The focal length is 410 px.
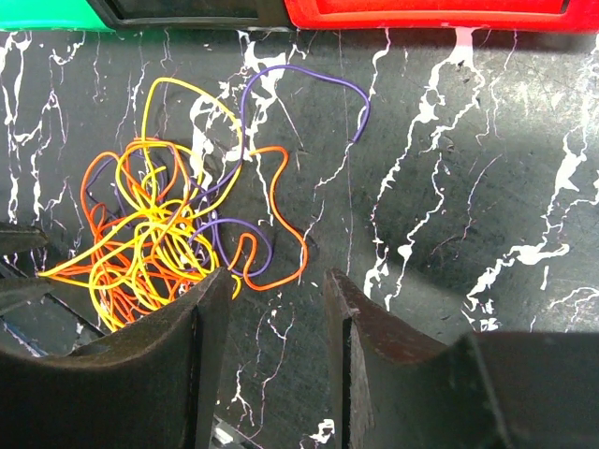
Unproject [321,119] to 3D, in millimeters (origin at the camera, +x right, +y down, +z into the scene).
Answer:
(12, -56, 218)

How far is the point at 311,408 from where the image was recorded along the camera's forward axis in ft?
0.84

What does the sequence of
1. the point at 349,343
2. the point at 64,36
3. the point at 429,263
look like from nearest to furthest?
the point at 349,343 → the point at 429,263 → the point at 64,36

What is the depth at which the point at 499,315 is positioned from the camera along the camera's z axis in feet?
0.64

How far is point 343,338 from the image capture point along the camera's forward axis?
0.09 m

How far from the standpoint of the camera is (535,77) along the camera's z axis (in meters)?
0.17

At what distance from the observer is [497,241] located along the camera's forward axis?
0.19 m

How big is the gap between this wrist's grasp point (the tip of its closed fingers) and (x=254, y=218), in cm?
10.4

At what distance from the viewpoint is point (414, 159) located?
0.20m

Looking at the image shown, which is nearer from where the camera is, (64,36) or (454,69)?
(454,69)

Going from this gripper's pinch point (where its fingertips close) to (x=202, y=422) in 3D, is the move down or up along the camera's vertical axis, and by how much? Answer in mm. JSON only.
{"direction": "down", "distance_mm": 32}

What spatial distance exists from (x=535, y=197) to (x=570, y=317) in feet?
0.18

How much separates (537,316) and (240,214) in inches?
6.66

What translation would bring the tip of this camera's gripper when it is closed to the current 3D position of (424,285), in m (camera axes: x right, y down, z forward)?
(0.073, 0.012, 0.060)

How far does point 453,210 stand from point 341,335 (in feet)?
0.41

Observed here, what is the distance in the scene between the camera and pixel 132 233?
0.30 m

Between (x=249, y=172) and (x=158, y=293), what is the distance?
120 mm

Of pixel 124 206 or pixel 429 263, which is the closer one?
pixel 429 263

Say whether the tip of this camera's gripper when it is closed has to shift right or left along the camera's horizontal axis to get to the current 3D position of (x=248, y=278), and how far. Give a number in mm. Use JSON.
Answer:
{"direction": "left", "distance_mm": 24}

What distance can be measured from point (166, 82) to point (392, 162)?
0.513 ft

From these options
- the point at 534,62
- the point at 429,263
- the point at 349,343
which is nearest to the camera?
the point at 349,343

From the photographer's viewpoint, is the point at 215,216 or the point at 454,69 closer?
the point at 454,69

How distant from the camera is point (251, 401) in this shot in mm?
278

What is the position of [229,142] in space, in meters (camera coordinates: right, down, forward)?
(-0.042, -0.050, 0.247)

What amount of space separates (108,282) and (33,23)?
0.18 metres

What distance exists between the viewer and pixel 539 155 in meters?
0.18

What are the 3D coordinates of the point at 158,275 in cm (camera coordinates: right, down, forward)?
(-9.8, 3.6, 28.2)
